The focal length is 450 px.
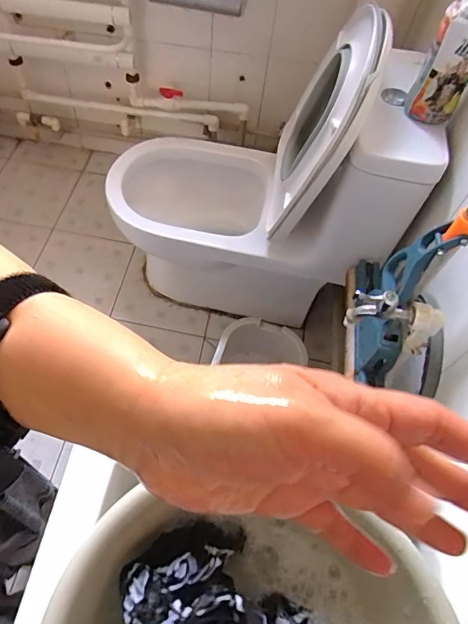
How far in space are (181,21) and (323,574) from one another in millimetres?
1484

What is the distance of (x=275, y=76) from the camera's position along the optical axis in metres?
1.408

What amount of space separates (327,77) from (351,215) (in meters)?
0.296

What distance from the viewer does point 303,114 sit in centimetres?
96.0

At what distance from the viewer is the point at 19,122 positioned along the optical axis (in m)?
1.611

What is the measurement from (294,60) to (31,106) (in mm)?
986

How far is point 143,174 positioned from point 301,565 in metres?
1.172

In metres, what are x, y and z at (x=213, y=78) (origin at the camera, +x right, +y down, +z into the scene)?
(-0.070, -0.760, 1.415)

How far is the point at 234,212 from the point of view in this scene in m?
1.377

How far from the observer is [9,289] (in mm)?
209

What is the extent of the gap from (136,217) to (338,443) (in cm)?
101.0

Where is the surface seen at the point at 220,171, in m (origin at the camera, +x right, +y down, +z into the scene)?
(-0.043, -0.414, 1.298)

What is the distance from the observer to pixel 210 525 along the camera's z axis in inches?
18.09

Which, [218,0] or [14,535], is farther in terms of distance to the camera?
[218,0]

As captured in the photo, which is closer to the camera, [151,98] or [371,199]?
[371,199]

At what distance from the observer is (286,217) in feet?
3.136

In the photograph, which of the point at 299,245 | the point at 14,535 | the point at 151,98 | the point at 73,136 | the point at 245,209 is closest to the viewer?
the point at 14,535

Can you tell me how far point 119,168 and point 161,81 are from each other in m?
0.522

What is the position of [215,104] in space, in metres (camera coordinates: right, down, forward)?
(-0.064, -0.687, 1.442)

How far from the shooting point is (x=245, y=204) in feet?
4.426

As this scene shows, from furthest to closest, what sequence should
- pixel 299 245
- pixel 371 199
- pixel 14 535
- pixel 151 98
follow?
pixel 151 98 → pixel 299 245 → pixel 371 199 → pixel 14 535

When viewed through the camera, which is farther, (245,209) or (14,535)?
(245,209)

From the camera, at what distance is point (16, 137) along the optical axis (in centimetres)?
172.3
